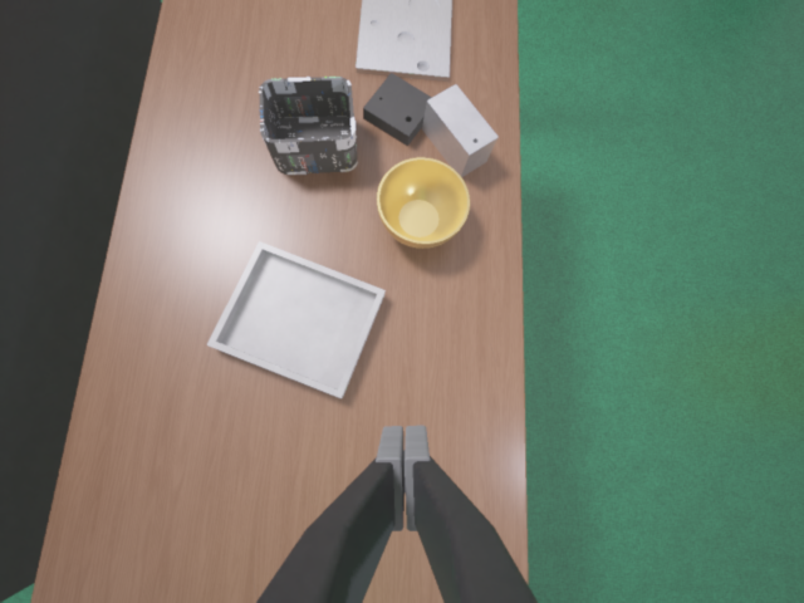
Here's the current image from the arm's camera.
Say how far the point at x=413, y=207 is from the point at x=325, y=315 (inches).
approx. 7.9 in
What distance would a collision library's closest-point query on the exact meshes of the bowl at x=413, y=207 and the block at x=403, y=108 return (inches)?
approx. 2.4 in
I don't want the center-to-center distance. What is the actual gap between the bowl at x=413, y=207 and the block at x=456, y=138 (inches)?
approx. 1.2 in
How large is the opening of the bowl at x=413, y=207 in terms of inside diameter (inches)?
approx. 4.5 in
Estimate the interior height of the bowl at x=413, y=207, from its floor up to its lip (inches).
approx. 2.3 in
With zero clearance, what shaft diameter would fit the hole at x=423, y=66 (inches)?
approx. 0.8 in
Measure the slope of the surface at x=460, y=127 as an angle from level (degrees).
approx. 0 degrees
